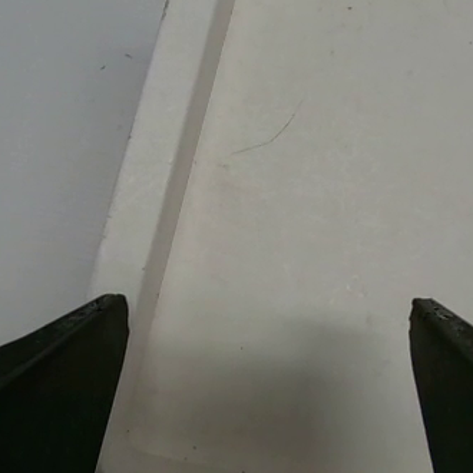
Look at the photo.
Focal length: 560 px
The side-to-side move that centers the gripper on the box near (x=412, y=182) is 2.0 in to the right.
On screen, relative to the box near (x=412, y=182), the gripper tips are lower.
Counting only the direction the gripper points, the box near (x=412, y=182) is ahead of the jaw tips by 2.7 in.
